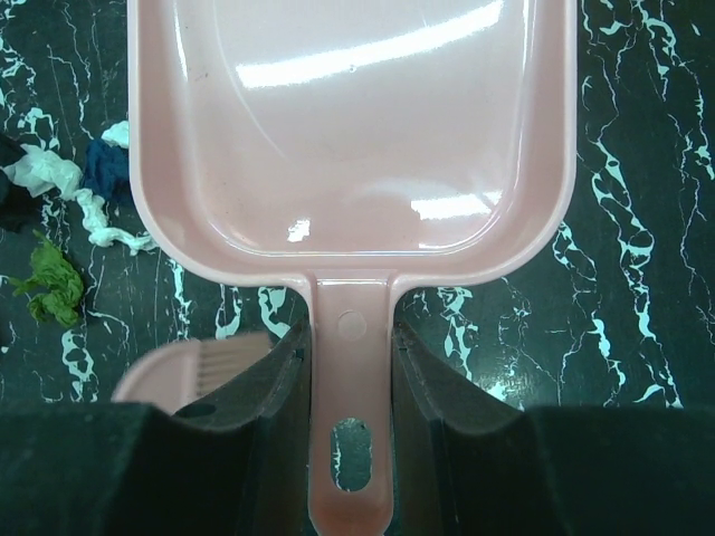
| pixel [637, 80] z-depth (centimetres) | 33.5 |
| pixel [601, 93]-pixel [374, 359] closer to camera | pixel [374, 359] |
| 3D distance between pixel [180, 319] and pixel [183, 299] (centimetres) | 1.6 |
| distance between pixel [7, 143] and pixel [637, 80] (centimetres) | 49.4 |
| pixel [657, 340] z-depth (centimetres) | 32.5 |
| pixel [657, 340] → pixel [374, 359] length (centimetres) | 28.9 |
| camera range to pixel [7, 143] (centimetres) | 34.1 |
